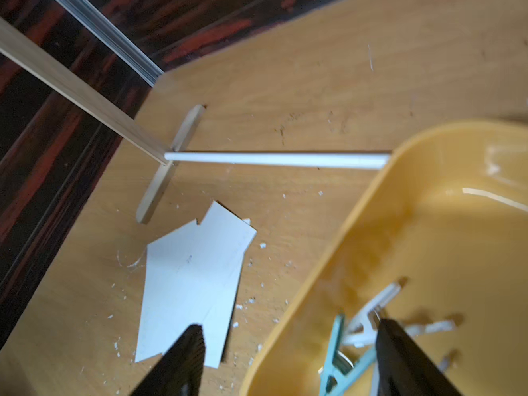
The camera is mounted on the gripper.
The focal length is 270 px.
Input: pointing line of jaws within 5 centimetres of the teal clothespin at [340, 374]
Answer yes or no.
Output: no
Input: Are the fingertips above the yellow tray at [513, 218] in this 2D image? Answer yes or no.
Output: no
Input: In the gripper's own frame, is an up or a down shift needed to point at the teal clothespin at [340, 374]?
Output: down
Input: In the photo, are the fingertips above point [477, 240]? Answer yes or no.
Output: no
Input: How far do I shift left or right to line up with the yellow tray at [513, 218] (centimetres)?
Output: right by 15.3 centimetres
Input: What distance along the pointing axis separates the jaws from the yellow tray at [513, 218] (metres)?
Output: 0.092 metres
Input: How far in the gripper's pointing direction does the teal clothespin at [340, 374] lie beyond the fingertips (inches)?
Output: 1.8 inches
